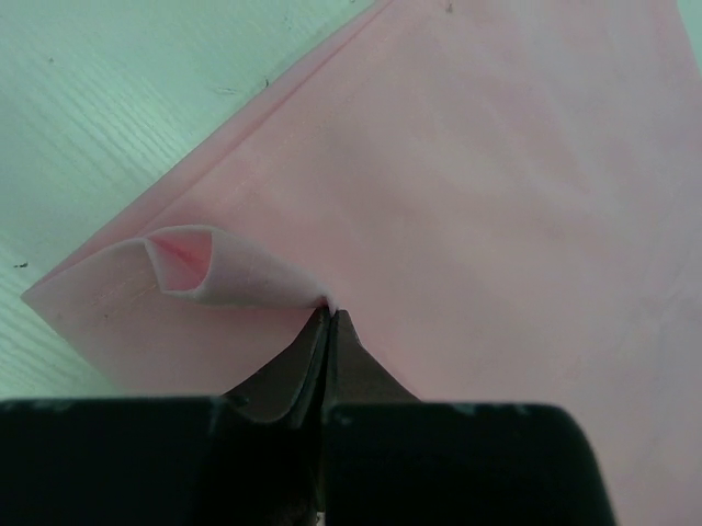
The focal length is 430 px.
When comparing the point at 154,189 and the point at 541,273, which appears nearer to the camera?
the point at 154,189

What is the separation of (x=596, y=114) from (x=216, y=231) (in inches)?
8.82

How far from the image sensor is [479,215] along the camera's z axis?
21.8cm

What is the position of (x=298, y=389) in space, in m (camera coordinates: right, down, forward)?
(-0.009, 0.023, 0.080)

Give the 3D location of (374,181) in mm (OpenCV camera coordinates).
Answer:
(12, -37, 192)

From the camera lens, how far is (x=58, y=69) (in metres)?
0.145

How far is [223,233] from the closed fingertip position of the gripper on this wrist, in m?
0.052

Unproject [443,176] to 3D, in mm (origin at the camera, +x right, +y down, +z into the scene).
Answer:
(46, -42, 206)

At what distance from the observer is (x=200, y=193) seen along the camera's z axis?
165 mm

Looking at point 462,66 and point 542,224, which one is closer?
point 462,66

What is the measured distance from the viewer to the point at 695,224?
297 mm

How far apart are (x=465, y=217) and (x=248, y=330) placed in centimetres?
11.7

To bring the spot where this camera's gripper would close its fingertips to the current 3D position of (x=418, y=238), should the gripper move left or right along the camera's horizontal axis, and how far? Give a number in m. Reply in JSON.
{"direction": "right", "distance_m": 0.039}

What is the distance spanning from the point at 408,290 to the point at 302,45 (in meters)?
0.117

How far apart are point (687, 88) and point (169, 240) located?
32.7 centimetres

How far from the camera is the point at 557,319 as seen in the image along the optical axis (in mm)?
252

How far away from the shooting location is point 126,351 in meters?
0.161

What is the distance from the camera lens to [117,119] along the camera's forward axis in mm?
154

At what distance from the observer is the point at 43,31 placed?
5.62 inches

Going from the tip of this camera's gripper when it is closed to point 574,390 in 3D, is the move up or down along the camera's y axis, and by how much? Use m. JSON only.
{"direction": "down", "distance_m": 0.062}

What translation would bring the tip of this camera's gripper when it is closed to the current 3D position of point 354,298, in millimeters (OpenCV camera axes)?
(8, -2, 46)

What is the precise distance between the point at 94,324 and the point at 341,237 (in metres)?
0.102

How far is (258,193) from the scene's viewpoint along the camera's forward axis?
0.173 metres

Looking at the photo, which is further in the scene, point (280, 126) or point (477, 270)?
point (477, 270)

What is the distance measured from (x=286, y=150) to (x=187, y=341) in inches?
3.40

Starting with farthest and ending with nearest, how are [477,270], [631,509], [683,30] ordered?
[631,509] → [683,30] → [477,270]

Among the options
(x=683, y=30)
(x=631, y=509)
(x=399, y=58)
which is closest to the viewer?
(x=399, y=58)
